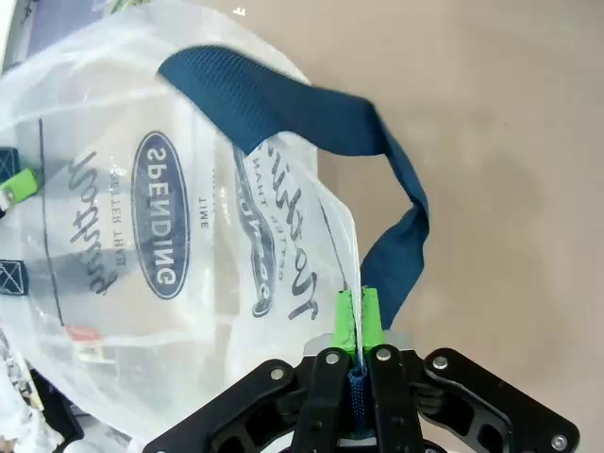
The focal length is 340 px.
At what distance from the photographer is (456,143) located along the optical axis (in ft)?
0.99

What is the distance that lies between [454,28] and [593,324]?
341 mm

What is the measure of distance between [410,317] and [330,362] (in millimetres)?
265

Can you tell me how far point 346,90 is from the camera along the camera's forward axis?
0.34m

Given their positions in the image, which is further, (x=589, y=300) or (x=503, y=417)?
(x=589, y=300)

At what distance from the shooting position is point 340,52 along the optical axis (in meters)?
0.33

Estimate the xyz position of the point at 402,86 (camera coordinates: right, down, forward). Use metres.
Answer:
(0.096, -0.148, 0.313)

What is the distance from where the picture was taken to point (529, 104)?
0.878 feet

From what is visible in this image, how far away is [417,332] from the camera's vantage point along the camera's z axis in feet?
1.11

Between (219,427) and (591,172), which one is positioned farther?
(591,172)

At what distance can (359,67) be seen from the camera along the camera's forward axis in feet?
1.07

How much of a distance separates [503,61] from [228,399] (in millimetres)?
357

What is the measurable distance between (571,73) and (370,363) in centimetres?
35.0

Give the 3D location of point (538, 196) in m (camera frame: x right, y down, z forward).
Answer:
(0.224, -0.035, 0.278)

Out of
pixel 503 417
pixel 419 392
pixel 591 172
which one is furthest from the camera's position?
pixel 591 172

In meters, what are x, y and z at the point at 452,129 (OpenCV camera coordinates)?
(0.141, -0.100, 0.302)

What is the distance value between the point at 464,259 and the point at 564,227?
0.11 meters

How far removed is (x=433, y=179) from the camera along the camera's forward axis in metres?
0.32

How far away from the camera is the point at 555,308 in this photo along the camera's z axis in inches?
11.03

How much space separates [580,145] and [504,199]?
103mm

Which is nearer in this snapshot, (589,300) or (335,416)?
(335,416)

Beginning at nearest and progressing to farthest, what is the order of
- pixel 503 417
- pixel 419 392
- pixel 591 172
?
pixel 503 417, pixel 419 392, pixel 591 172

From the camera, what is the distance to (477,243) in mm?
307
